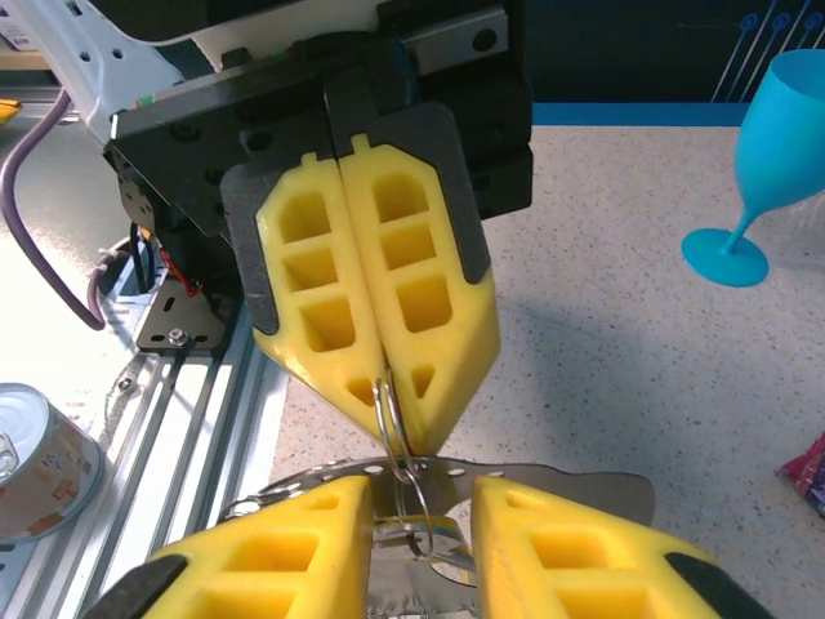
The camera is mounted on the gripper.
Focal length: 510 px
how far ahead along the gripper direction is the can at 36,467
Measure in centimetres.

14.2 centimetres

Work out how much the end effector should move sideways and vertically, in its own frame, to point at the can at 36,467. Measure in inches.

8.3 inches to the left, 5.0 inches down

